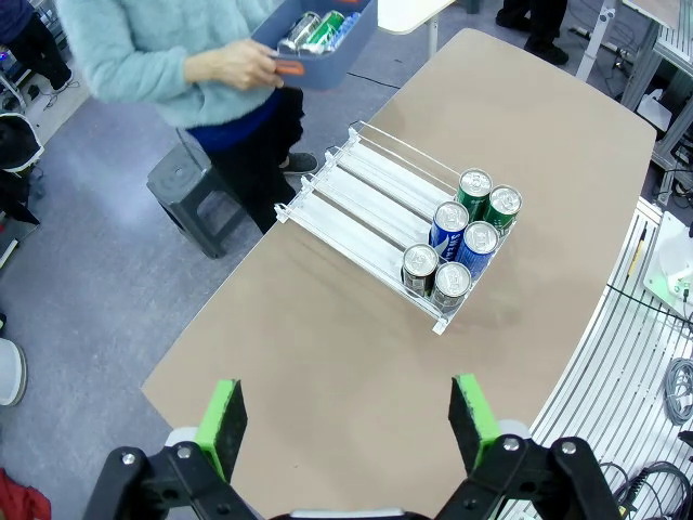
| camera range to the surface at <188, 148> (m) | 1.459 |
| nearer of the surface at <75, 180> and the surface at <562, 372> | surface at <562, 372> |
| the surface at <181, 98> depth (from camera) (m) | 0.694 |
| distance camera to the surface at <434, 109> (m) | 0.801 |
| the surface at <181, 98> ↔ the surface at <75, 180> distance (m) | 1.996 |
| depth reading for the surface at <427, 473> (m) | 0.556 |
